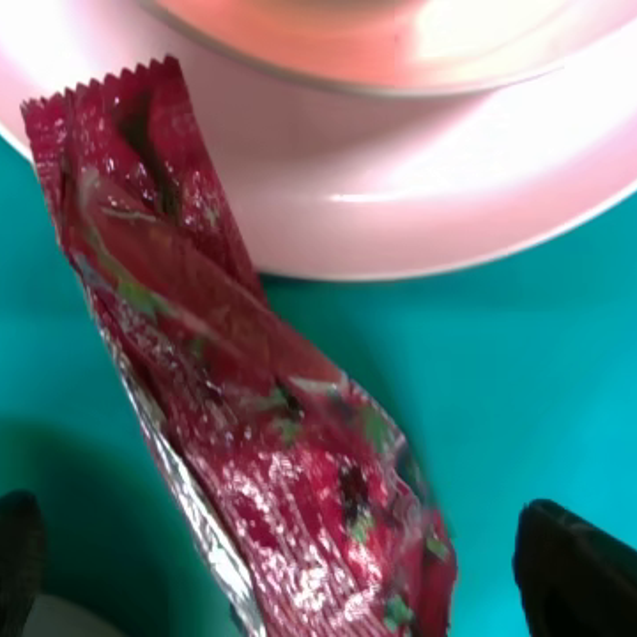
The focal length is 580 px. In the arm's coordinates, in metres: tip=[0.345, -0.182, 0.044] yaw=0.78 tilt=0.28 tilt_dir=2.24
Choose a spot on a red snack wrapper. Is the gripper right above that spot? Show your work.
Red snack wrapper: pixel (246, 390)
Where the gripper would land: (277, 491)
Gap right in the picture ≈ -0.005 m
Gap up in the picture ≈ 0.020 m
Picture right, in the arm's axes = (cos(yaw), sin(yaw)) = (cos(0.78), sin(0.78)) = (0.711, 0.703)
Picture up, in the arm's axes = (-sin(yaw), cos(yaw)) = (-0.703, 0.711)
Move = gap right · picture right + gap up · picture up = -0.005 · (0.711, 0.703) + 0.020 · (-0.703, 0.711) = (-0.018, 0.011) m
Goal = tip + move = (0.345, -0.182) + (-0.018, 0.011) = (0.327, -0.171) m
Distance to move = √((-0.018)² + 0.011²) = 0.021 m
Lined up (within 0.02 m)? 0.021 ≥ 0.02, so no
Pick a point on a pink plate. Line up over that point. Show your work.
Pink plate: pixel (422, 160)
Where the gripper would land: (277, 491)
Gap right in the picture ≈ 0.031 m
Gap up in the picture ≈ 0.062 m
Picture right, in the arm's axes = (cos(yaw), sin(yaw)) = (cos(0.78), sin(0.78)) = (0.711, 0.703)
Picture up, in the arm's axes = (-sin(yaw), cos(yaw)) = (-0.703, 0.711)
Move = gap right · picture right + gap up · picture up = 0.031 · (0.711, 0.703) + 0.062 · (-0.703, 0.711) = (-0.022, 0.066) m
Goal = tip + move = (0.345, -0.182) + (-0.022, 0.066) = (0.323, -0.116) m
Distance to move = √((-0.022)² + 0.066²) = 0.070 m
Lined up to begin with (within 0.02 m)? 0.070 ≥ 0.02, so no
